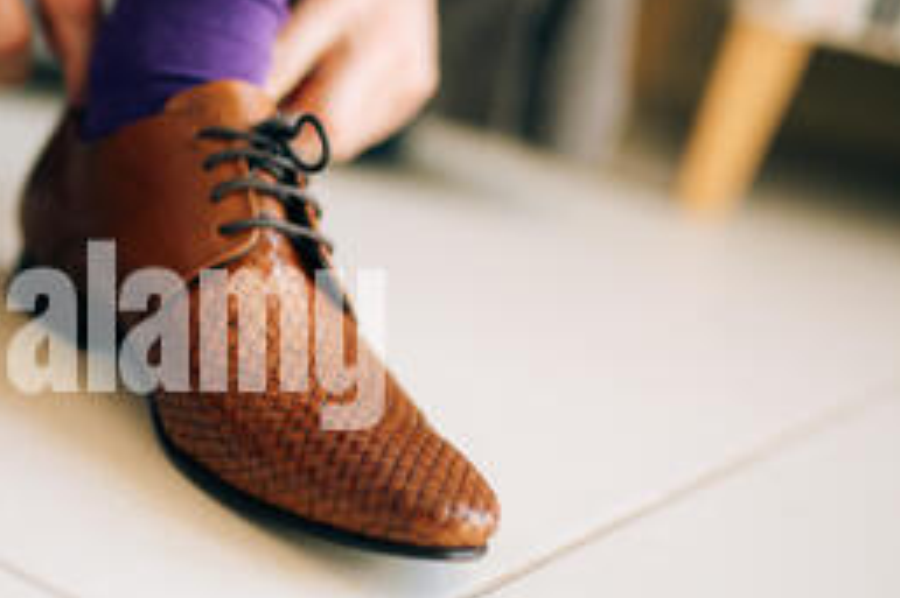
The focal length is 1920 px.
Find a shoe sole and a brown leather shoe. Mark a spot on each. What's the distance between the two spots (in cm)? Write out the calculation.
Shoe sole: pixel (253, 501), depth ≈ 79.4 cm
Brown leather shoe: pixel (264, 253), depth ≈ 83.7 cm
Offset in the image plane ≈ 10.6 cm
Depth offset = 83.7 − 79.4 = 4.3 cm
Distance = √(offset in the image plane² + depth offset²) = √(10.6² + 4.3²) = 11.4 cm
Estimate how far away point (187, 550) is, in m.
0.773
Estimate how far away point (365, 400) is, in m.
0.804
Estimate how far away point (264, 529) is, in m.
0.799
